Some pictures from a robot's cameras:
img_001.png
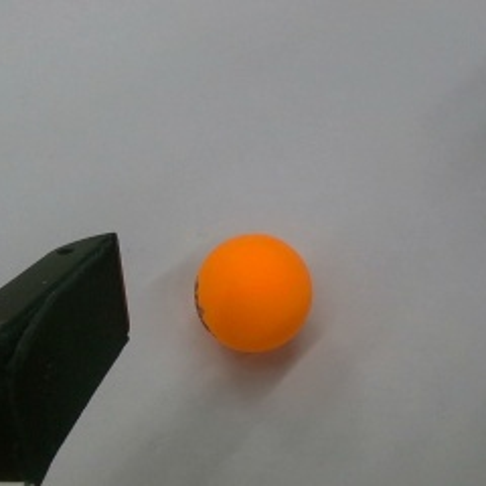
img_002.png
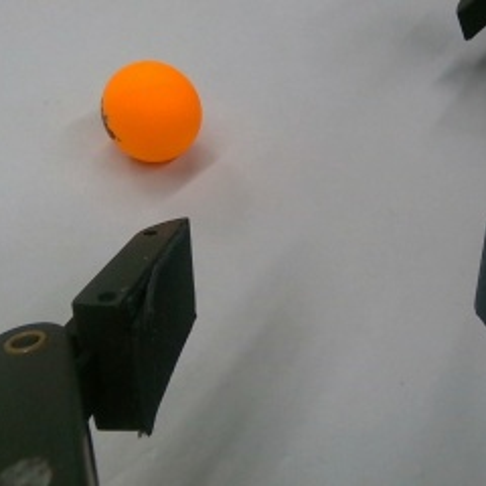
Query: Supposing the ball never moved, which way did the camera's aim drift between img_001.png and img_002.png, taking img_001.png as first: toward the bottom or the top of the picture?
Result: the bottom
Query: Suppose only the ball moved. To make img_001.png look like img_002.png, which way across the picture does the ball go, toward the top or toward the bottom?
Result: toward the top
